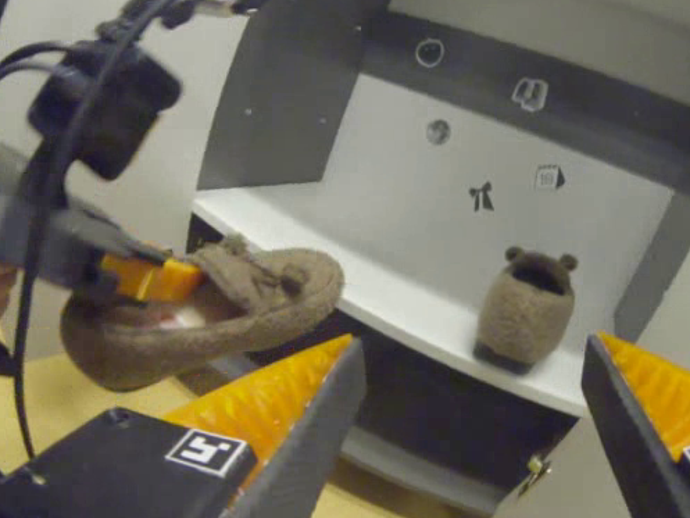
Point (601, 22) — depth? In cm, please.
approx. 42.5 centimetres
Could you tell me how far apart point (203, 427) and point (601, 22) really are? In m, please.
approx. 0.621 metres
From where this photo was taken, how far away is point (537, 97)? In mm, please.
approx. 503 millimetres
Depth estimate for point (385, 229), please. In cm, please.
approx. 68.2 centimetres
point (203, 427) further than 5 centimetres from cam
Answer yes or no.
yes
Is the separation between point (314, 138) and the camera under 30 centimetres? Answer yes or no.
no
